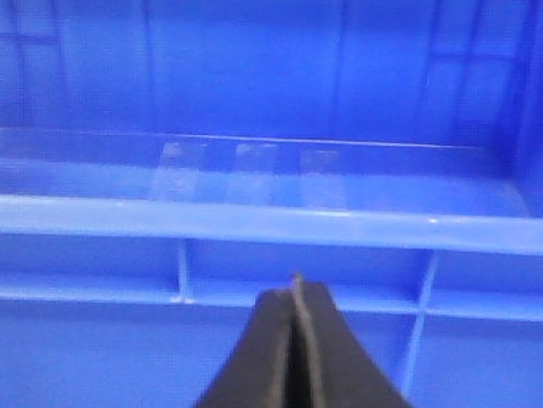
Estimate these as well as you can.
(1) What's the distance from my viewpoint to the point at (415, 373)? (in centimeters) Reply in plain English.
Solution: Along the camera's viewing axis, the point at (415, 373) is 21.0 centimeters out.
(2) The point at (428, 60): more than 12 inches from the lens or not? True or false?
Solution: true
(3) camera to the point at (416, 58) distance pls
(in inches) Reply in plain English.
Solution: The depth of the point at (416, 58) is 17.8 inches.
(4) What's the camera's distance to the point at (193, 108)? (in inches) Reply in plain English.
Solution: The range from the camera to the point at (193, 108) is 19.0 inches.
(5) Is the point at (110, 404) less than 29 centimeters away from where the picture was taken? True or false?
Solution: true
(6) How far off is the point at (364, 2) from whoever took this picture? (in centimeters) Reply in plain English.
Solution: The estimated depth of the point at (364, 2) from the camera is 43.2 centimeters.
